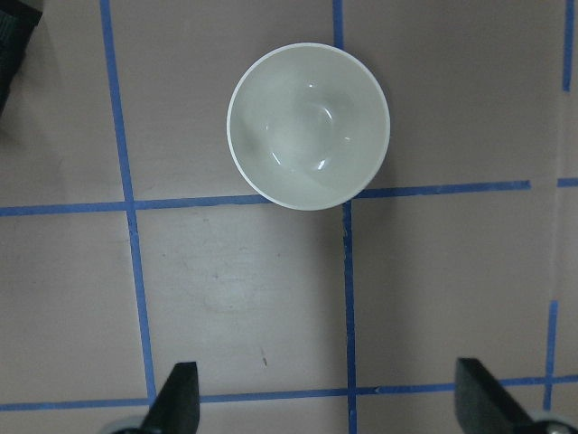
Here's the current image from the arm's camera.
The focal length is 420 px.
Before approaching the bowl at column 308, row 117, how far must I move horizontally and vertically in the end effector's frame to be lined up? Move the gripper 4 millimeters right and 133 millimeters up.
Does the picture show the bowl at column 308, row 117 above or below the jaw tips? The bowl at column 308, row 117 appears above the jaw tips in the picture.
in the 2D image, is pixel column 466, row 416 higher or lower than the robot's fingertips Pixel column 466, row 416 is lower in the 2D image.
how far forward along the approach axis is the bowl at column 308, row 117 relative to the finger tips Still 312 millimeters.
